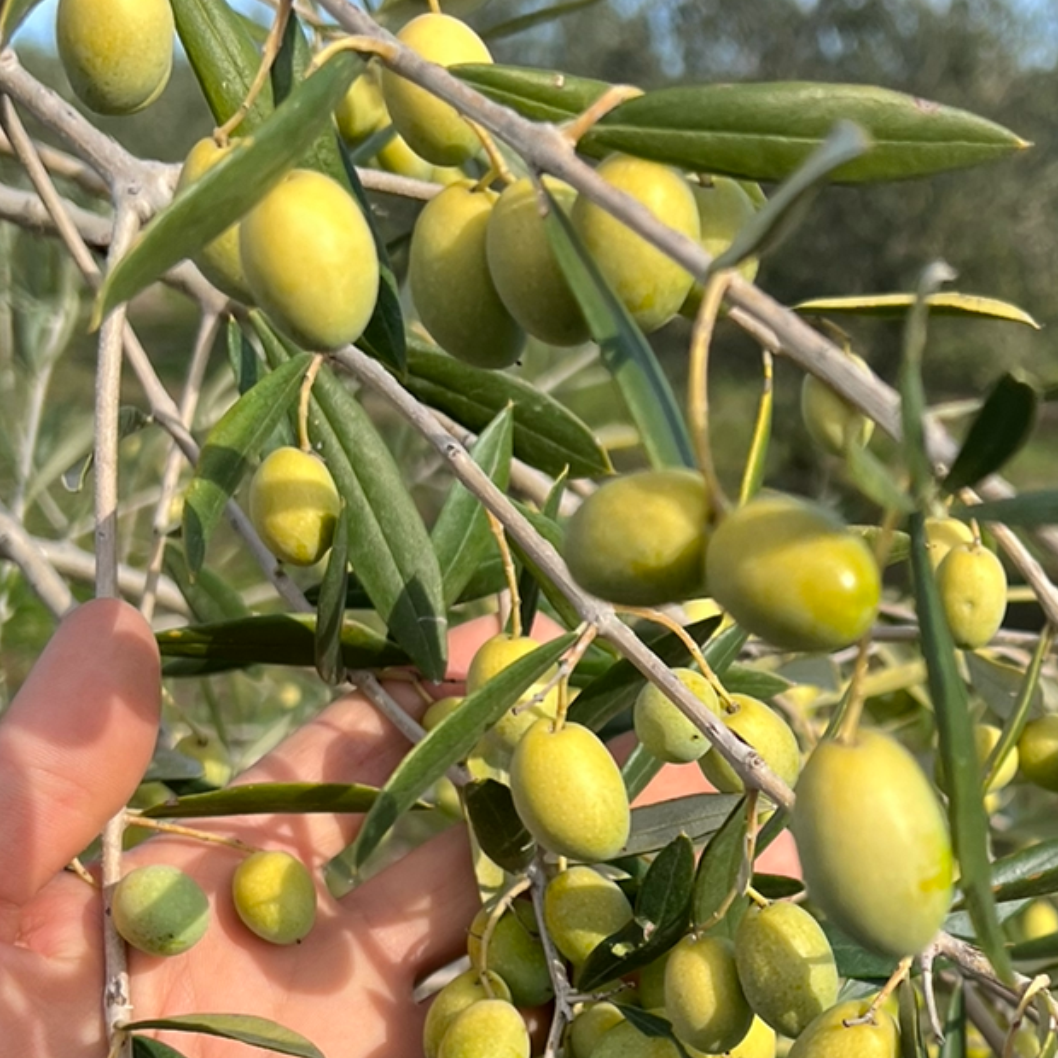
A gripper closing on the green olive located at (x=876, y=842) needs an opening of about 16 millimetres.
Of the slender olive leaf located at (x=958, y=758) and the green olive located at (x=876, y=842), the object with the longer maximum extent is the slender olive leaf.
The slender olive leaf located at (x=958, y=758) sits 250 millimetres from the camera.
